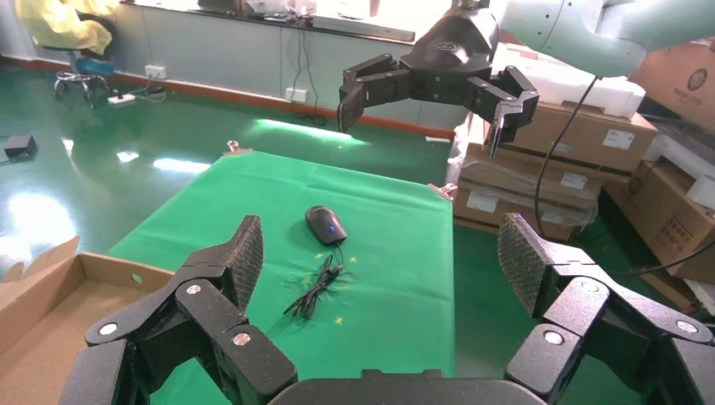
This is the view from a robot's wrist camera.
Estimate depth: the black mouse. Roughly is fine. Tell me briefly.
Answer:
68 centimetres, roughly.
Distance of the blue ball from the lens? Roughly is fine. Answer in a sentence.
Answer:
I can't see the blue ball here.
